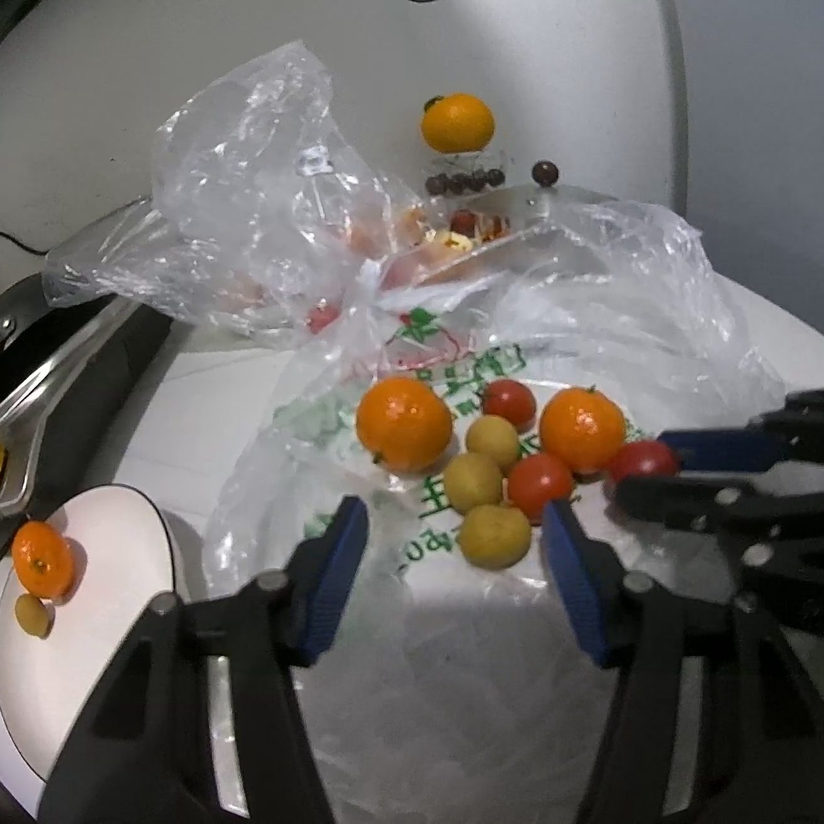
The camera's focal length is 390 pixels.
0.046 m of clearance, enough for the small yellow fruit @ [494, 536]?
Yes.
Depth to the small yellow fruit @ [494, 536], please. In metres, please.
0.132
